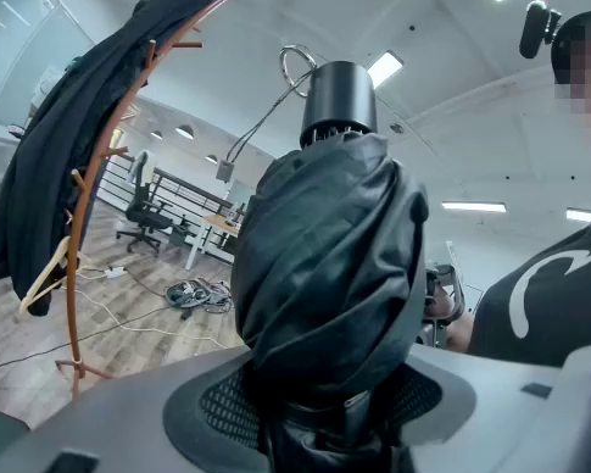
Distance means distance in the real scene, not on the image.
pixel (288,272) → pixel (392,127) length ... 2.96 m.
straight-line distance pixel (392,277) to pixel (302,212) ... 0.04 m.
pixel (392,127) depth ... 2.19 m.
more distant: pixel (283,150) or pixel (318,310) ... Pixel (283,150).
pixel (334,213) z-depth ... 0.07 m.
